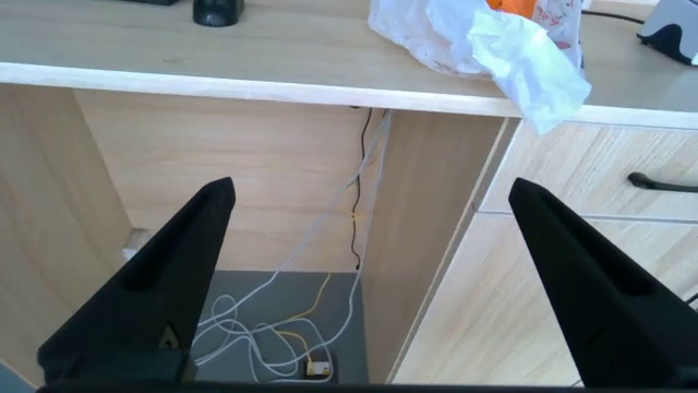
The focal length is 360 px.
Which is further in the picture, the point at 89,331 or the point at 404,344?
the point at 404,344

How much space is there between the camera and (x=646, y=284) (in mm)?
85

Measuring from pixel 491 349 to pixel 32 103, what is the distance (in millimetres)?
991

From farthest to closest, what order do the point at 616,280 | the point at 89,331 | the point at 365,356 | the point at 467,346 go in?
1. the point at 365,356
2. the point at 467,346
3. the point at 616,280
4. the point at 89,331

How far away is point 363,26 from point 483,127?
7.62 inches

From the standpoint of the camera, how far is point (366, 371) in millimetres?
1054

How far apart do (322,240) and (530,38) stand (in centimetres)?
93.7

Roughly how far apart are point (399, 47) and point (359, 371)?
0.926 metres

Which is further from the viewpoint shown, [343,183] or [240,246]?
[240,246]

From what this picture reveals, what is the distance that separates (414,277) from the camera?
2.106ft

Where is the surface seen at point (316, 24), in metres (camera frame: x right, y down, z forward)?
(-0.041, -0.221, 0.437)

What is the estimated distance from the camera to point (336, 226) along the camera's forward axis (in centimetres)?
109.9

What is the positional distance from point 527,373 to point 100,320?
91.2cm

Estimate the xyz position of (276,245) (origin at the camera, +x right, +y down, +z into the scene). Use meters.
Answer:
(-0.235, 0.127, 1.151)

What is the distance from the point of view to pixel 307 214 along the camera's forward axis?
106.4cm

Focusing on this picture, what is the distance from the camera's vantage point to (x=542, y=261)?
11.4cm

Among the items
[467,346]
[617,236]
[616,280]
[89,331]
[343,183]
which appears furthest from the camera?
[343,183]

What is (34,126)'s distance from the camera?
0.682 metres

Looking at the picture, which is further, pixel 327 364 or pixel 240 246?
pixel 240 246

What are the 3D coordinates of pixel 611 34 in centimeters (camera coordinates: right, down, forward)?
(38.9, -25.6, 53.6)

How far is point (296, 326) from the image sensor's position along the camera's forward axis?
1.114 meters

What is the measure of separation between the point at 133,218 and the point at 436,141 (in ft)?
2.981

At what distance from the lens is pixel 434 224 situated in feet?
1.807
